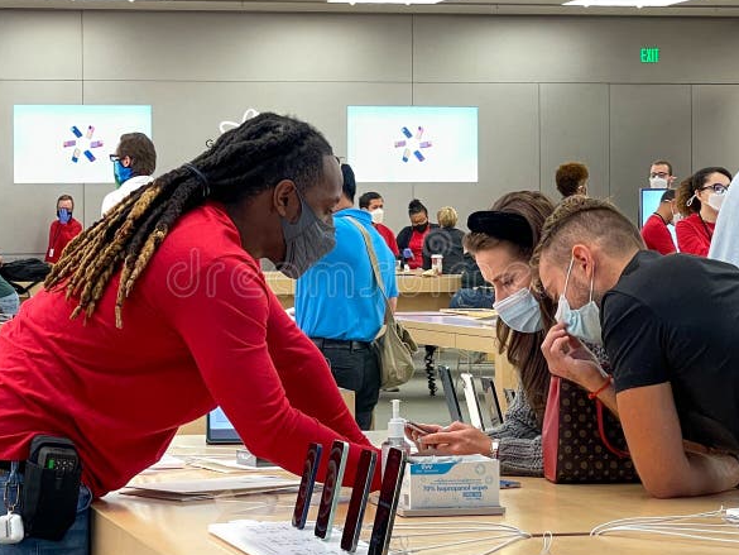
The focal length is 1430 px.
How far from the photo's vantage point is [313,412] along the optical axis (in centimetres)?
257

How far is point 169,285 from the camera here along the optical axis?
214 cm

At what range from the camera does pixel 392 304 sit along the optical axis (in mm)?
5964

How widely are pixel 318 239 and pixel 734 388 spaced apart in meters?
0.73

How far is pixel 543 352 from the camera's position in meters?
2.68

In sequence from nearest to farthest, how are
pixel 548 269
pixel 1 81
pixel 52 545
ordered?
pixel 52 545
pixel 548 269
pixel 1 81

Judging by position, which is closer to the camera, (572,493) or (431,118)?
(572,493)

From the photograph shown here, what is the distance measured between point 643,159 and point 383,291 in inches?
551

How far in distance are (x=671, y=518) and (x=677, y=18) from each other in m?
17.5

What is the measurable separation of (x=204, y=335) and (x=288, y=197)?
362 mm

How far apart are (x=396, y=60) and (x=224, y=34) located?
2.21 meters

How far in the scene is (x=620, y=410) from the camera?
2489 millimetres

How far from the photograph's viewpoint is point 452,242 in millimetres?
13395

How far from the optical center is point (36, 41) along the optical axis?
17295mm

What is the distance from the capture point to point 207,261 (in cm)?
214

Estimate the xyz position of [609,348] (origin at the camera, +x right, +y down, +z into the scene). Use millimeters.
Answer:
(417, 123, 2491)

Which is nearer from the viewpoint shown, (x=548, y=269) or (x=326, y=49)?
(x=548, y=269)

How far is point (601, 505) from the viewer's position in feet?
7.96

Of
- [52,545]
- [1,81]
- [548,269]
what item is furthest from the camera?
[1,81]

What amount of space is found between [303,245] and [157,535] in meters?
0.56

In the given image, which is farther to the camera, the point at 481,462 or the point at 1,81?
the point at 1,81

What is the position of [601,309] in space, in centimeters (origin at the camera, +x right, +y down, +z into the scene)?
(41, 6, 251)

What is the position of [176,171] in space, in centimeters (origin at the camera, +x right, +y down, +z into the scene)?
(-32, -17, 233)
